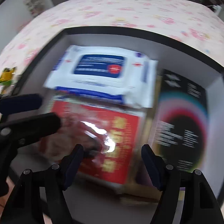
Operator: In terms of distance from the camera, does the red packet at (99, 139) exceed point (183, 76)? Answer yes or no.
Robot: No.
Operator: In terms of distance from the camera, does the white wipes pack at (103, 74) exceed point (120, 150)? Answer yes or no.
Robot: Yes.
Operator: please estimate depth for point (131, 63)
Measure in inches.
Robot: 6.0 inches.
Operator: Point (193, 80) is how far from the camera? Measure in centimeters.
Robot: 14.8 centimeters.
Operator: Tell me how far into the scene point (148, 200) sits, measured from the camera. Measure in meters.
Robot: 0.112 meters.
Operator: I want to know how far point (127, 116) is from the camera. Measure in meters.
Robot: 0.139 meters.
